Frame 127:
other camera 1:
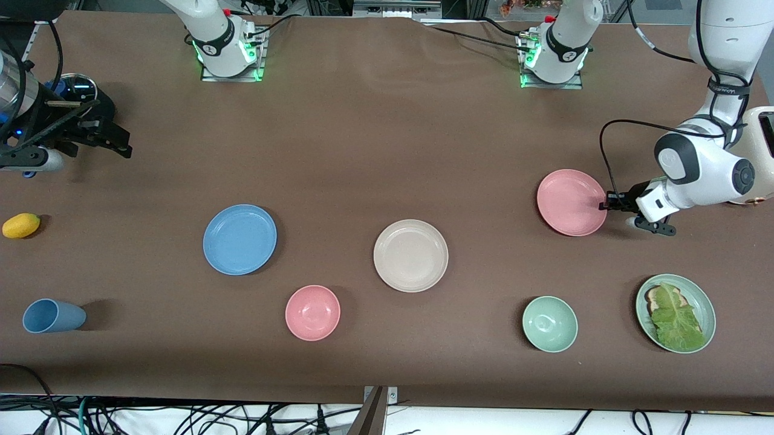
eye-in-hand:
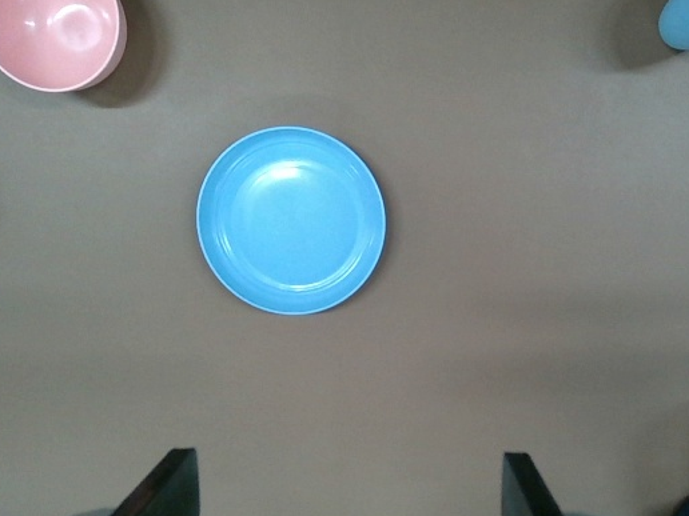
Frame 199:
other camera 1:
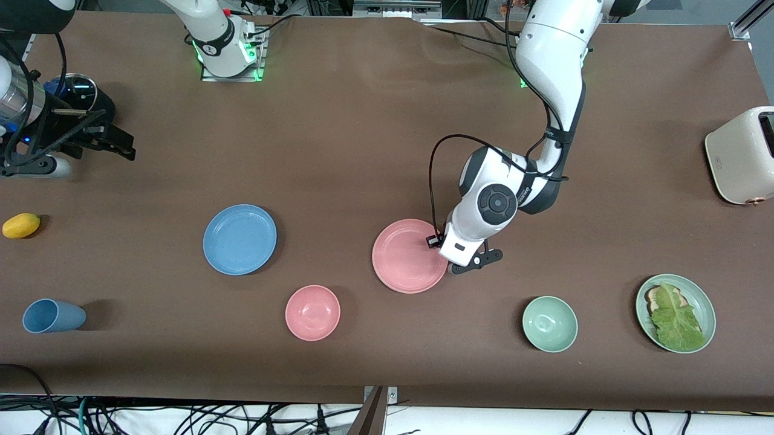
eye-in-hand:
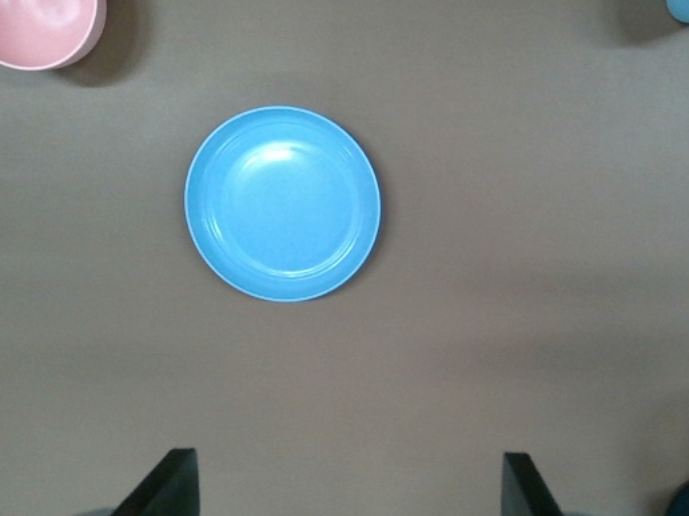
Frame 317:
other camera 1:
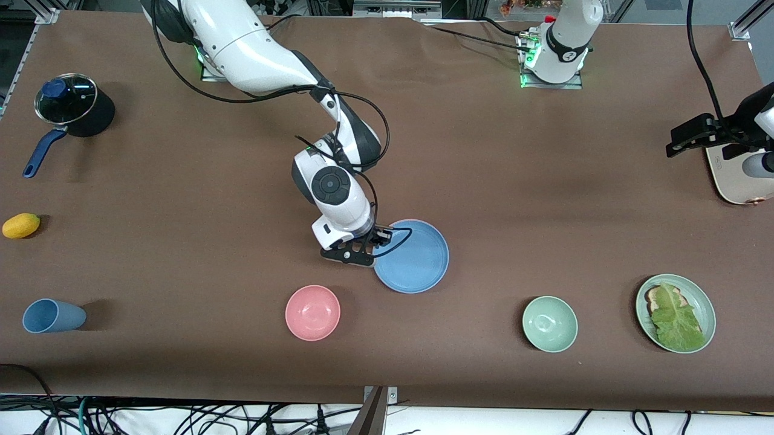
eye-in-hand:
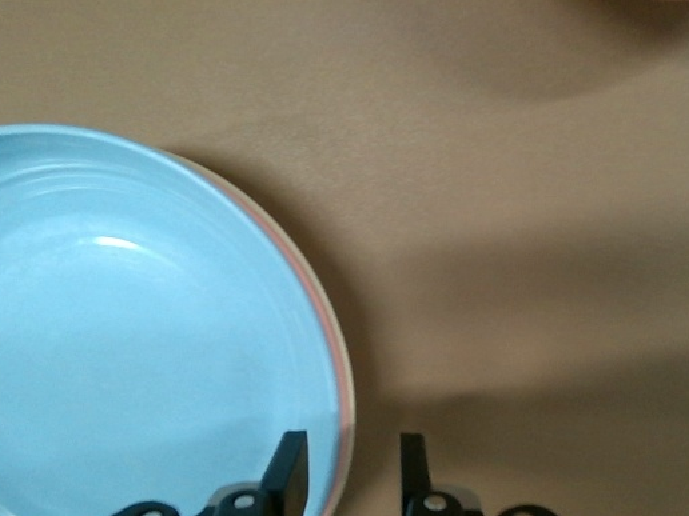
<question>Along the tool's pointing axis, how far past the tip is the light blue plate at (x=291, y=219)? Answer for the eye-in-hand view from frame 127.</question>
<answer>Estimated 409 mm.</answer>
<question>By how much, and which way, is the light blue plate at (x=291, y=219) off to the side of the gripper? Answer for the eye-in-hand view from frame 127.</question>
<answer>Approximately 91 mm to the left.</answer>
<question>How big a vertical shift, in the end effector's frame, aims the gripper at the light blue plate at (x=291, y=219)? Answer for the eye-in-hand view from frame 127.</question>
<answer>Moving 75 mm up aligns it.</answer>
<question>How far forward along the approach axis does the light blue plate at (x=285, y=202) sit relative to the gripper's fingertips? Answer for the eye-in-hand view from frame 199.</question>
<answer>Approx. 392 mm.</answer>
